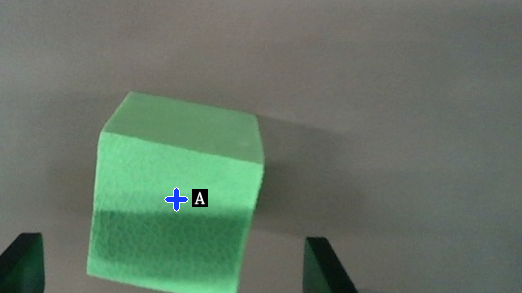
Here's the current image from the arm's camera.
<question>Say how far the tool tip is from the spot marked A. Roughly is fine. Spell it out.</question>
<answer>Three centimetres.</answer>
